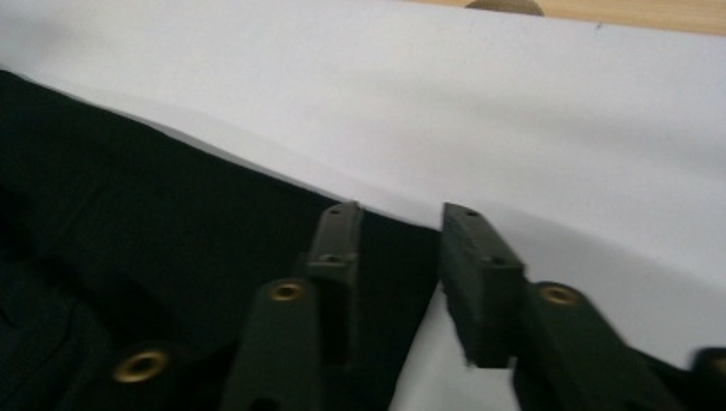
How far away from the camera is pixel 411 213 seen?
0.504 feet

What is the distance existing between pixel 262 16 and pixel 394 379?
221 mm

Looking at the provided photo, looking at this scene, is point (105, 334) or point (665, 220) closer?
point (665, 220)

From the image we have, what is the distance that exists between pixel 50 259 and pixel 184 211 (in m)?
0.083

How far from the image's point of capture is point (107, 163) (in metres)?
0.212

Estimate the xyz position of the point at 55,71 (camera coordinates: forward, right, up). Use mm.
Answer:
(274, -228, 101)

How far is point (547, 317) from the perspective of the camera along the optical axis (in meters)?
0.065

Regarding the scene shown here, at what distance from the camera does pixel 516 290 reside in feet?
0.244

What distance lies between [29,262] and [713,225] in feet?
1.000

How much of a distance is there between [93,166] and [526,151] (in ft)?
0.760

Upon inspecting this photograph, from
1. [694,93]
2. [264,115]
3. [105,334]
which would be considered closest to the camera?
[694,93]

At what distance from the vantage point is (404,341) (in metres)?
0.133

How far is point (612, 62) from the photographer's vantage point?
156 millimetres

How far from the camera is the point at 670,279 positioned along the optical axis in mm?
119

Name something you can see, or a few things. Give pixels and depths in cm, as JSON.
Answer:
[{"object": "cloth", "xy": [156, 213], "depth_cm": 18.7}]

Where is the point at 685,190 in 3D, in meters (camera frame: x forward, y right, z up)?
(0.129, 0.113, 0.006)

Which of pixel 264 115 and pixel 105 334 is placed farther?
pixel 264 115

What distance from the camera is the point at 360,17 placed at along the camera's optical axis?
20.8 cm
